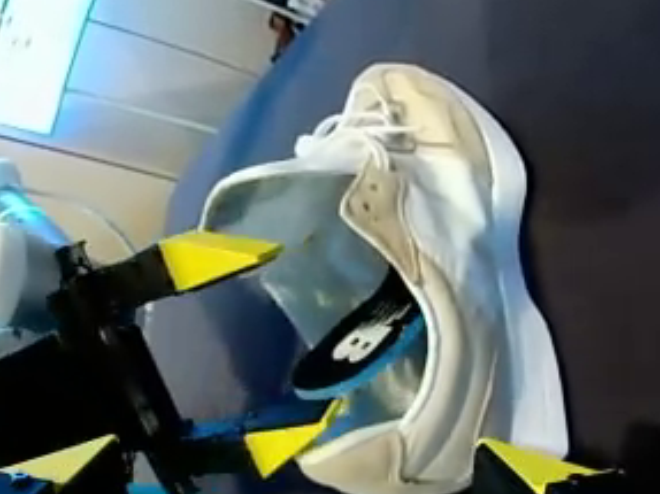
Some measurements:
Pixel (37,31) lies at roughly 160.2 cm from the camera.
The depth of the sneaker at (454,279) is 20.2 cm.
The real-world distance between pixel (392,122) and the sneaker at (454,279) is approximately 10.3 cm.
